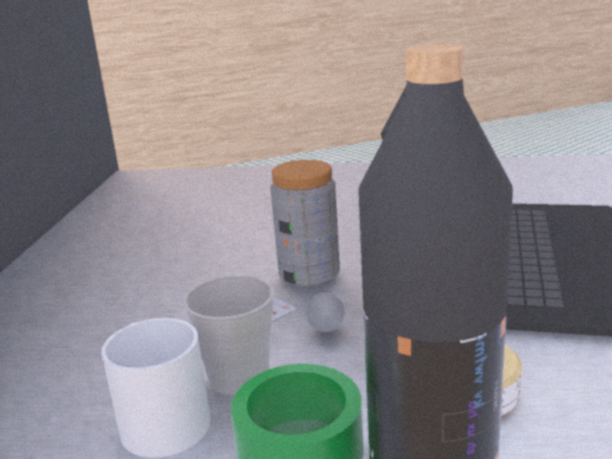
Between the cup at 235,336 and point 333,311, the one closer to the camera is the cup at 235,336.
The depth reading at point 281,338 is 685 mm.
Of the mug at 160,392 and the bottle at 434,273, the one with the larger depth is the mug.
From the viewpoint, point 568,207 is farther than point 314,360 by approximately 276 mm.
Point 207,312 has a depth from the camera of 626 mm.
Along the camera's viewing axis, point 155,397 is 514 mm out.
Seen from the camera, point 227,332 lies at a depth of 565 mm.
